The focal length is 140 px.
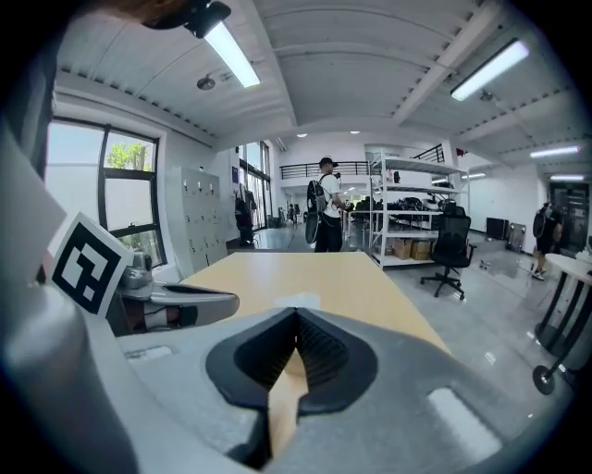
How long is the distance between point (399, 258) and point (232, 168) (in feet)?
14.156

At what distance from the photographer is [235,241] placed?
337.0cm

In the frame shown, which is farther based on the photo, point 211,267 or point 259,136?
point 259,136

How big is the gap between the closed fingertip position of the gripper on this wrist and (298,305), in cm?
17.3

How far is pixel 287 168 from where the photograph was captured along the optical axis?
17.176ft

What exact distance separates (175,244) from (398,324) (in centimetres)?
256.1

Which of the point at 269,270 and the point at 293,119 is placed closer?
the point at 269,270

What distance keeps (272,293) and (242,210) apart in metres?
2.821

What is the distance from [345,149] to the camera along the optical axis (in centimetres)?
477.1

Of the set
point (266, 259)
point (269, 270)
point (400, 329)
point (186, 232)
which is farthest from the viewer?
point (186, 232)

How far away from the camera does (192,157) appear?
2017 mm

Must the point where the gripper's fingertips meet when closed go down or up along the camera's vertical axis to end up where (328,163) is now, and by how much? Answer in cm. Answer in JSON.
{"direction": "up", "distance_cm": 109.7}

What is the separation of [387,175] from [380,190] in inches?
10.13

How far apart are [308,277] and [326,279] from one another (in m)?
0.082

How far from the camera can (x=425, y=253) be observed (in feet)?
5.953

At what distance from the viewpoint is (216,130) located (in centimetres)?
211.1

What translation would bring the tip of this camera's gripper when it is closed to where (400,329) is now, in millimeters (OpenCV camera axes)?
(270, 177, 169)

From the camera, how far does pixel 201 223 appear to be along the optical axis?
1901 millimetres

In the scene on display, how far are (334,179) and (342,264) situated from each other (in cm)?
130.1

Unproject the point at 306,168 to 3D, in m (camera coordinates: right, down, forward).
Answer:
(0.332, -2.781, 5.106)

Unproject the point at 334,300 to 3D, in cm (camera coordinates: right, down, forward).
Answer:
(12.3, 20.6, 44.6)

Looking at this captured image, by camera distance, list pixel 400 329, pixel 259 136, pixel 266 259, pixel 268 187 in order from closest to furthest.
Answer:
pixel 400 329 < pixel 266 259 < pixel 259 136 < pixel 268 187

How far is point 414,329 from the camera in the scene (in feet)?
0.853

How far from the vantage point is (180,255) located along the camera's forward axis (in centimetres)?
173.4

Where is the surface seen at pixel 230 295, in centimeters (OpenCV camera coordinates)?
(-8.5, 7.1, 16.0)

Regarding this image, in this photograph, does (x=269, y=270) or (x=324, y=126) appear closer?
(x=269, y=270)

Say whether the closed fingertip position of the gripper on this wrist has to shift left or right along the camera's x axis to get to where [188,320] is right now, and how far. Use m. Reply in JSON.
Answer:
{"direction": "left", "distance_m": 0.107}
